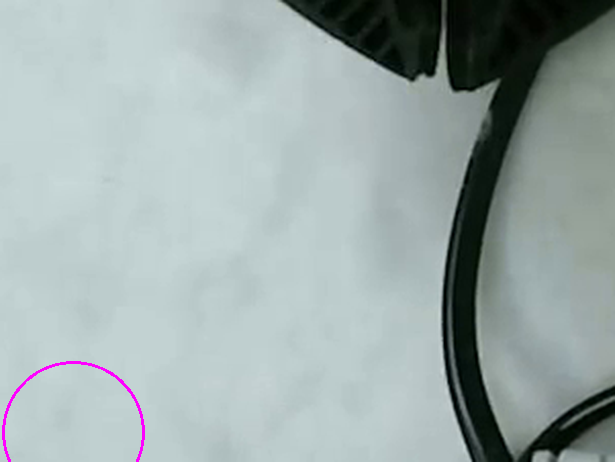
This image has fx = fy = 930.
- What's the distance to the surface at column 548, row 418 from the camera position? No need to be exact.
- 14cm.
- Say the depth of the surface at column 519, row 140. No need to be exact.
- 13cm.
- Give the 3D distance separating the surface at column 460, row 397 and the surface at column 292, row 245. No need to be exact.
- 3cm.
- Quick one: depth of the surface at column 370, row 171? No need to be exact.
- 14cm.
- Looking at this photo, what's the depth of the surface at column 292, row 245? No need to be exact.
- 14cm.
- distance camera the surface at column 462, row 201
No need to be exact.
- 13cm.
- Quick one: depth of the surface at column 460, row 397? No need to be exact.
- 13cm.
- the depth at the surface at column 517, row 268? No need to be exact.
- 14cm.
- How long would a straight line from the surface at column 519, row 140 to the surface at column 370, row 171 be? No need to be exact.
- 2cm.
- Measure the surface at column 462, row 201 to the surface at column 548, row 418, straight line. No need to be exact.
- 4cm.
